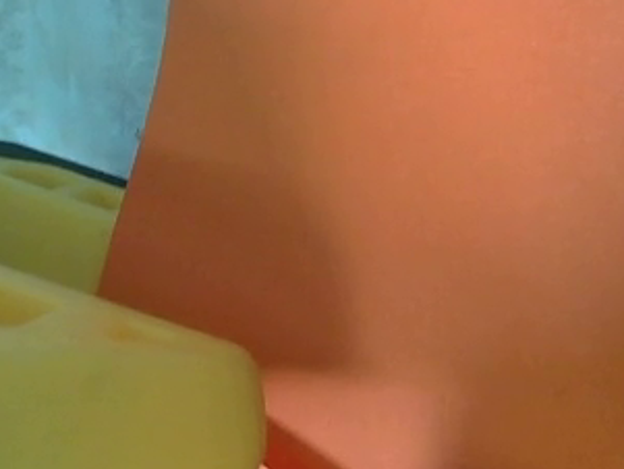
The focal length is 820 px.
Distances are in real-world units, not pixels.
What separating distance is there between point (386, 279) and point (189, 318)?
0.120ft

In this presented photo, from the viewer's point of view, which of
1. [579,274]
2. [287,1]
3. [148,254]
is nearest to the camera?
[579,274]

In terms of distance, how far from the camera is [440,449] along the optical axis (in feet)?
0.30

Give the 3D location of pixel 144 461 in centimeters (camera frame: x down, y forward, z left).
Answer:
(2.3, 8.5, 1.7)

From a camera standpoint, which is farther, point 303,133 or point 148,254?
point 148,254

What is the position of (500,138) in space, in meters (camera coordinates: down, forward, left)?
(-0.009, 0.078, -0.018)

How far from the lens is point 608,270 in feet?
0.23

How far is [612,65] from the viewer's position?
6.8 centimetres

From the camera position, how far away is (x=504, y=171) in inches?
3.08

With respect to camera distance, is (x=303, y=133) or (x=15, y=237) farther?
(x=15, y=237)

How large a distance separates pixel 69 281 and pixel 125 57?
0.07m

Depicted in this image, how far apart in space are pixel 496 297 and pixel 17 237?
3.03 inches

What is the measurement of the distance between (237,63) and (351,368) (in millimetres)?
41

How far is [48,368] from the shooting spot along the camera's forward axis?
0.258 ft

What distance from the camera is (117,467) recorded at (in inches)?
3.28

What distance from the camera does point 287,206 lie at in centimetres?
10.2

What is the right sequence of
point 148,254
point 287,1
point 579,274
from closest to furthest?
point 579,274
point 287,1
point 148,254

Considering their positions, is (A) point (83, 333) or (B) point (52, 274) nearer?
(A) point (83, 333)

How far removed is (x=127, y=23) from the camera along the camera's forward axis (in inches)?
6.95

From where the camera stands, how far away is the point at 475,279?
3.27 inches

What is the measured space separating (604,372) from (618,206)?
16 millimetres

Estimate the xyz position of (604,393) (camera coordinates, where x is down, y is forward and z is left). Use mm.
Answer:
(15, 74, -27)
